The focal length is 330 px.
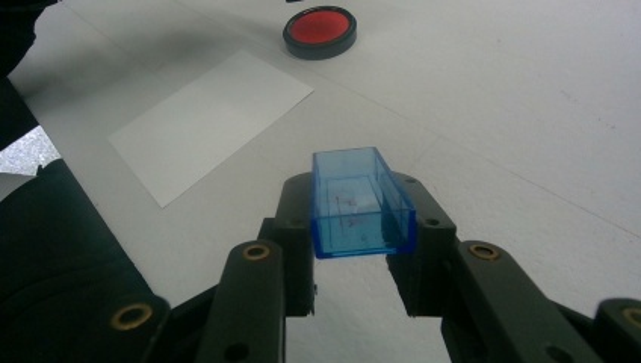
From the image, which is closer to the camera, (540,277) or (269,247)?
(269,247)

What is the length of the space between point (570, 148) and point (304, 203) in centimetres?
20.3

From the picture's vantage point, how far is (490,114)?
232 mm

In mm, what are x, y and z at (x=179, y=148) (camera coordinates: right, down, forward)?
(-110, -25, 256)

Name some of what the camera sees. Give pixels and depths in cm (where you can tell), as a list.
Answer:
- clear blue cap (362, 203)
- paper (210, 120): 27.0 cm

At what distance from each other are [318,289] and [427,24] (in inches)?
10.17

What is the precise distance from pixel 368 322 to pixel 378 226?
10.7 cm

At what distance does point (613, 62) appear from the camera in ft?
0.797

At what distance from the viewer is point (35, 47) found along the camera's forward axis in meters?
0.382

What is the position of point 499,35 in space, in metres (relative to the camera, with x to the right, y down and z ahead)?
(0.154, -0.125, 0.280)

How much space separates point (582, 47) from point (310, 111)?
22.0cm

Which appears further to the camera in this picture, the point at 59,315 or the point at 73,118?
the point at 73,118

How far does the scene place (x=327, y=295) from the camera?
0.582ft

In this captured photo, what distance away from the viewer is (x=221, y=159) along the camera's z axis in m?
0.244

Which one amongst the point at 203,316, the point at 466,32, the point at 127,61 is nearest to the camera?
the point at 203,316

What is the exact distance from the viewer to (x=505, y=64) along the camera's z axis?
0.258 meters

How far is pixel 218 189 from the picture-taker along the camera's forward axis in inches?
9.01

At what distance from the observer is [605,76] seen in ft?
0.775
